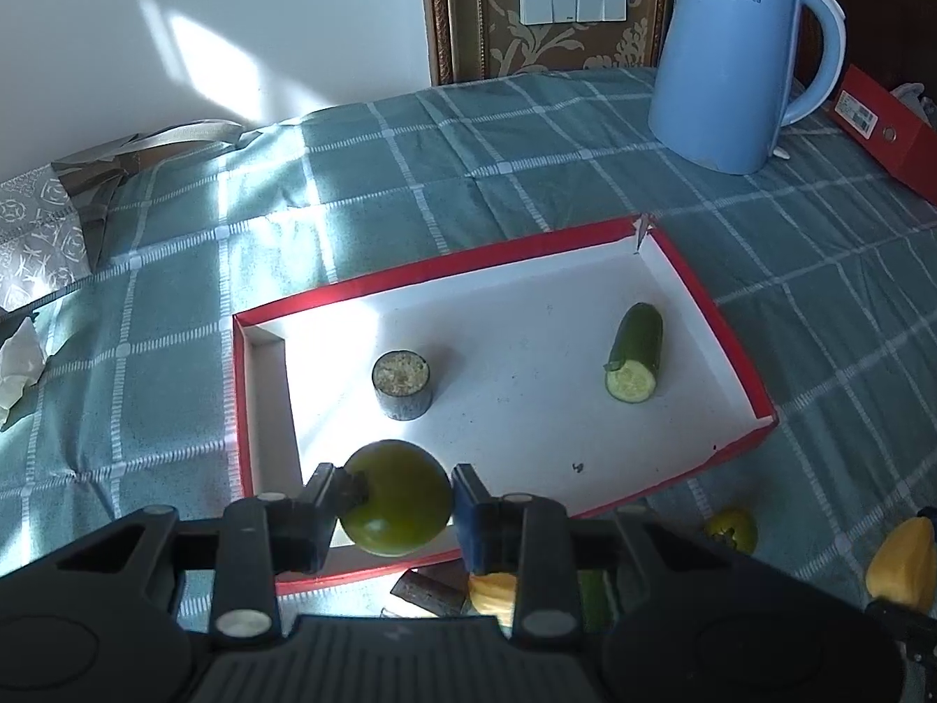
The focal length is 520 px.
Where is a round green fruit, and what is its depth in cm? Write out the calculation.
Position in the image: (397, 499)
Endpoints: (391, 557), (403, 441)
Apparent size = √((403 - 391)² + (557 - 441)²) = 117 px
True size ≈ 3.3 cm
Distance from the camera = focal length × true size / apparent size = 520 × 3.3 / 117 = 14.7 cm
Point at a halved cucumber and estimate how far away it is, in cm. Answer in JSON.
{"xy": [634, 363], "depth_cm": 28.7}
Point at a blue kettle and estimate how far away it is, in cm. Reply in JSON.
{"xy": [736, 52], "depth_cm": 36.1}
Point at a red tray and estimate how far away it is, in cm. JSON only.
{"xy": [743, 366], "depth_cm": 28.2}
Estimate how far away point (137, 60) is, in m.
0.563
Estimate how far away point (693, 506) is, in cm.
26.4
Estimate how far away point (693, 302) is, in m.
0.324
